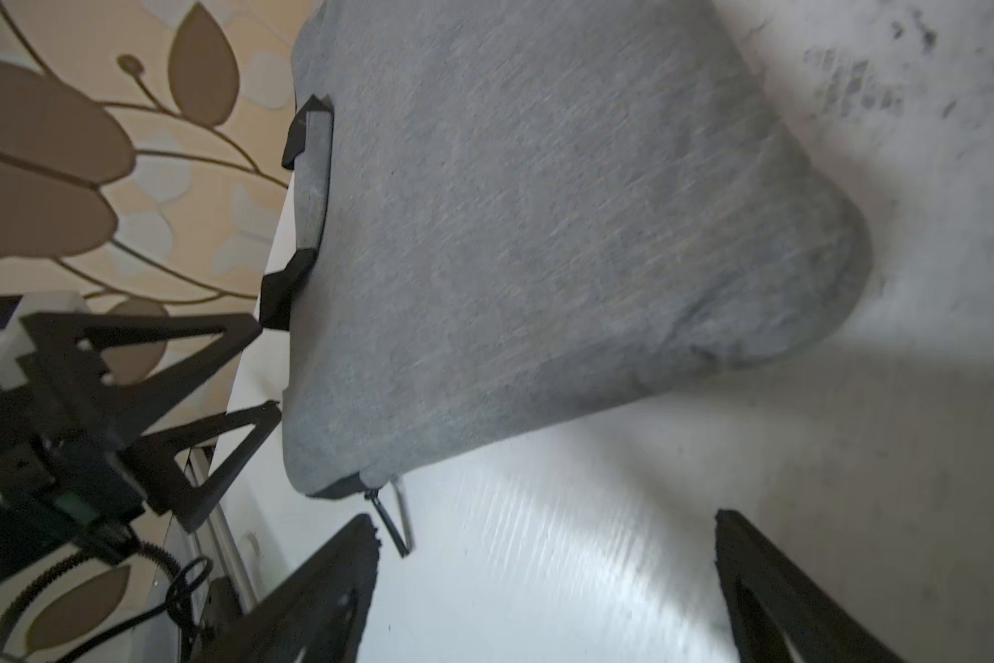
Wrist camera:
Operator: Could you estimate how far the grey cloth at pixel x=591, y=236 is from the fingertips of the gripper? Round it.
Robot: 0.08 metres.
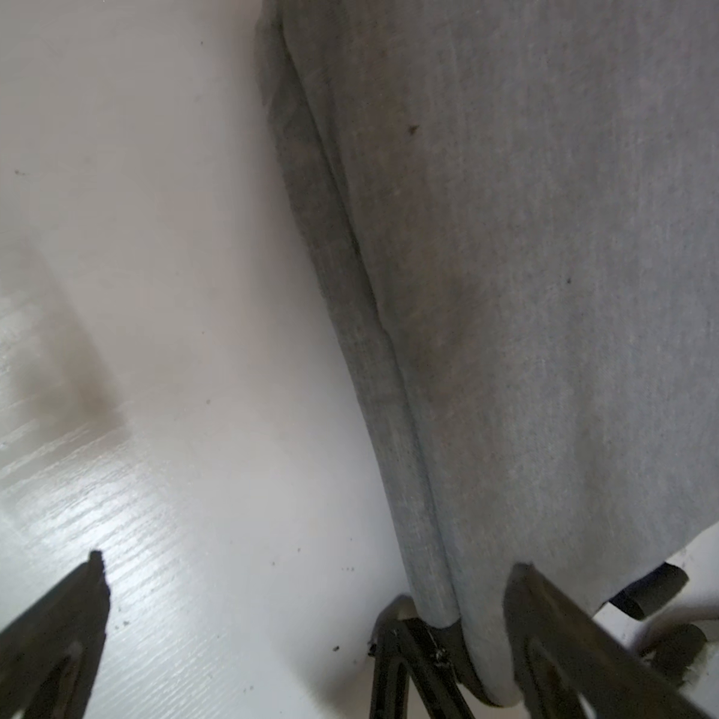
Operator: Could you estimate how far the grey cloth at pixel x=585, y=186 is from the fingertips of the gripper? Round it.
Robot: 0.14 metres.
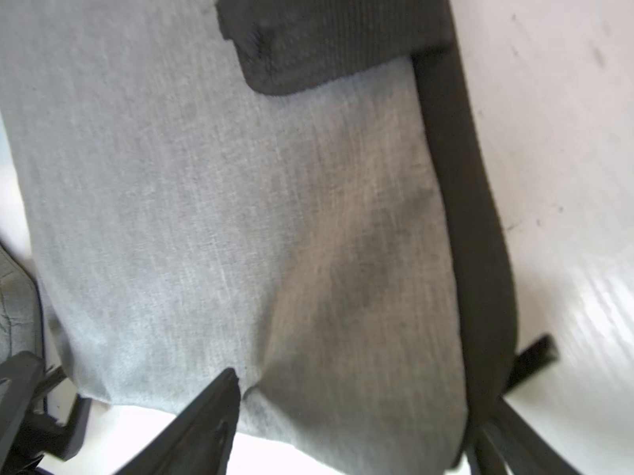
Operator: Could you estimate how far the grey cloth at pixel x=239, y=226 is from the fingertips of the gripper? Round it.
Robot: 0.07 metres.
